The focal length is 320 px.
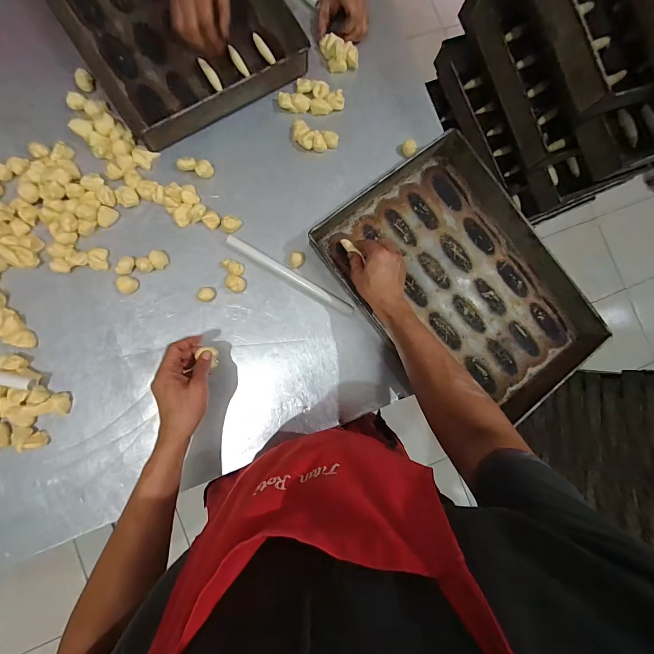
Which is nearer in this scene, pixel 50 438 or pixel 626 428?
pixel 50 438

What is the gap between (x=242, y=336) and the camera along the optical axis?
0.599 meters

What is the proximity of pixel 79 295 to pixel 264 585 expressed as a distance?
574 millimetres

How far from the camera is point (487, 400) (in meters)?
0.421

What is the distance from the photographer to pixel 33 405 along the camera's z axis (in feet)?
1.709

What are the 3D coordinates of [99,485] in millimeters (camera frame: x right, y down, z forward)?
(-392, 273, 552)

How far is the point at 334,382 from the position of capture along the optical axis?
0.609m

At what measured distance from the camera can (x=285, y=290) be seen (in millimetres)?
602

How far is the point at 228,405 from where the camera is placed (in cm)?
58.8

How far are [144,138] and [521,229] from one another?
0.717 metres

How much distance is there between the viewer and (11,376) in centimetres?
52.3

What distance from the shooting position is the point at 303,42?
601 mm

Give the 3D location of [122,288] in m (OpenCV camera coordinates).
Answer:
(-0.364, -0.068, 0.569)

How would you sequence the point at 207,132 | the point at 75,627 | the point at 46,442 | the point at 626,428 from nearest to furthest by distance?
the point at 75,627
the point at 46,442
the point at 207,132
the point at 626,428

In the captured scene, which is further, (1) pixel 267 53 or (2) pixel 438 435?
(1) pixel 267 53

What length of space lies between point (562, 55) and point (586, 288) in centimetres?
139.6

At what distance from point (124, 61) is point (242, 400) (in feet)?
2.245

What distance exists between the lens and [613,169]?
566mm

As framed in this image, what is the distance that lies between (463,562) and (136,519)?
0.387m

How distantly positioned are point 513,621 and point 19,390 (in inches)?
27.75

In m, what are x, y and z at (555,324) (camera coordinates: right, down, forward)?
(0.464, -0.005, 0.651)

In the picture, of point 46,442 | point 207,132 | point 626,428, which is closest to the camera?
point 46,442

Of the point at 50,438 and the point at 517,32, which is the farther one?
the point at 517,32
